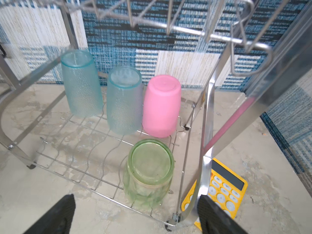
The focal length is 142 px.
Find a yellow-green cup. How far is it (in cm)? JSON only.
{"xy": [148, 174], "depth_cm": 17.5}
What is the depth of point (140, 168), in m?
0.178
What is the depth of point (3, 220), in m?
0.256
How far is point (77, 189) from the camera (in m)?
0.292
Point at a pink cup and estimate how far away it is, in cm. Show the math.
Pixel: (161, 106)
Endpoints: (143, 104), (180, 108)
Size in pixels = √((180 - 143)² + (108 - 104)²) = 37 px
Real size ≈ 6.9 cm
Distance = focal length · real size / size in pixels = 142 · 6.9 / 37 = 26.5 cm
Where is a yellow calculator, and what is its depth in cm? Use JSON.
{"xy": [224, 185], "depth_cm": 29.8}
